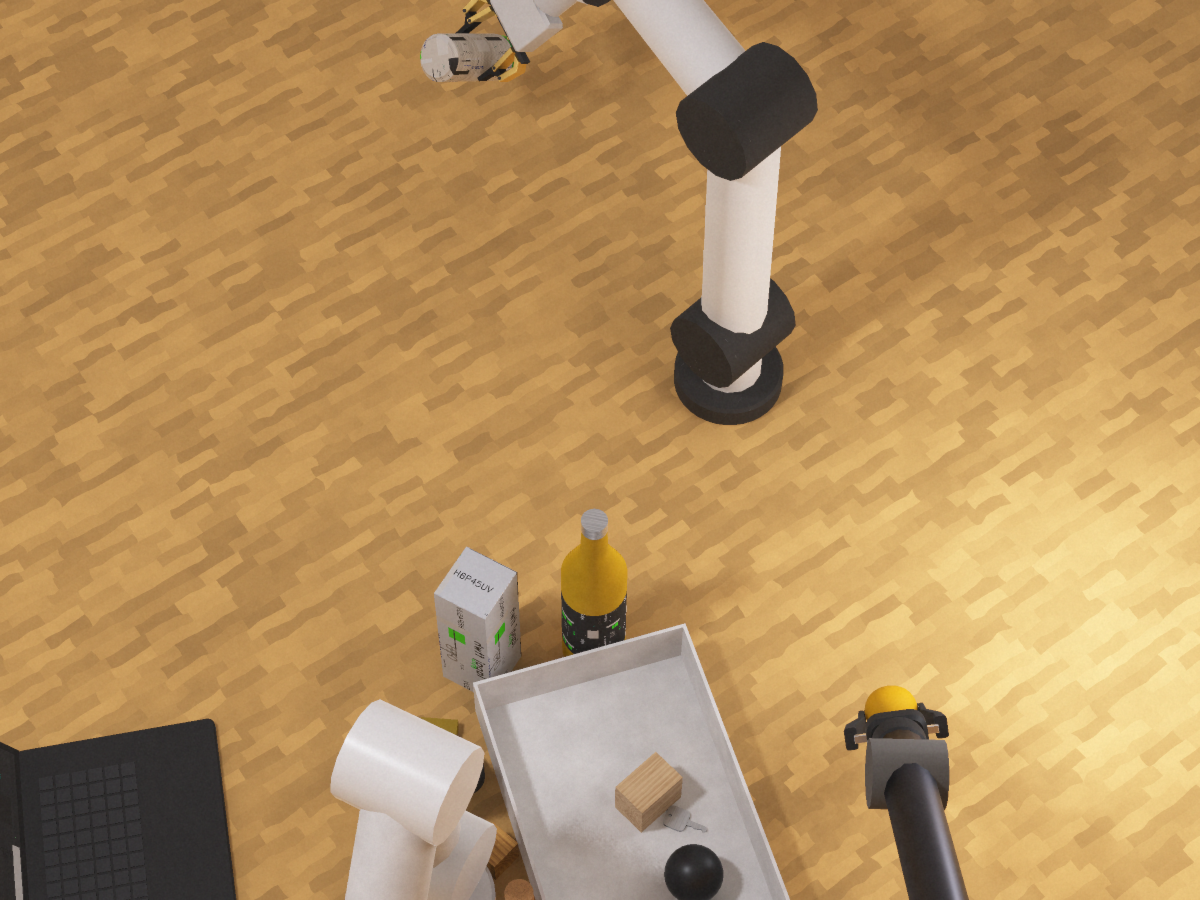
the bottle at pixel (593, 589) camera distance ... 8.6 feet.
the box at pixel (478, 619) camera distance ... 8.5 feet.
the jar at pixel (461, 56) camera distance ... 9.6 feet.
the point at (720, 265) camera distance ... 9.0 feet.
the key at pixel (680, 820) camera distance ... 8.8 feet.
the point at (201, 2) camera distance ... 11.0 feet.
